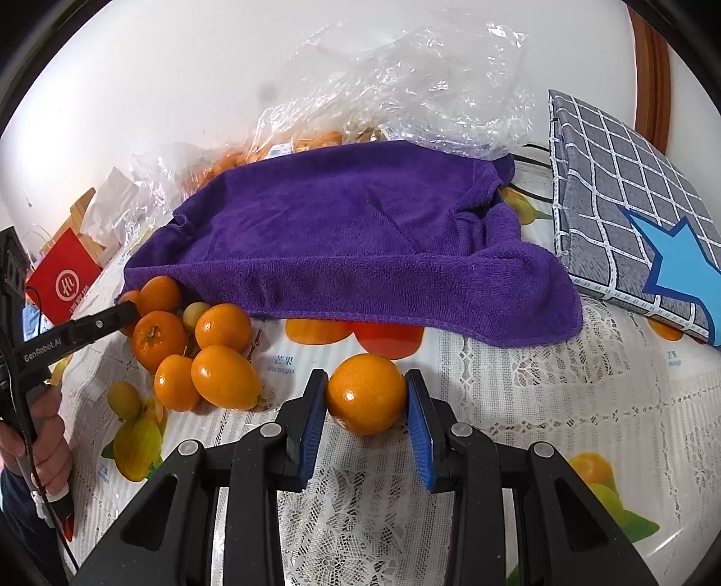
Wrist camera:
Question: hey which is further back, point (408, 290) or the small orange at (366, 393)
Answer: point (408, 290)

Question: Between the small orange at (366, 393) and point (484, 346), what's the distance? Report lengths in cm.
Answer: roughly 7.0 centimeters

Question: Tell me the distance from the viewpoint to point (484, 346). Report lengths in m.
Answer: roughly 0.134 meters

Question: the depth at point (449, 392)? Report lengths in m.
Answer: roughly 0.121 meters

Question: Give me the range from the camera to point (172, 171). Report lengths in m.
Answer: roughly 0.316 meters

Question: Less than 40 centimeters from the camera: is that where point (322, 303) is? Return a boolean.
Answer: true

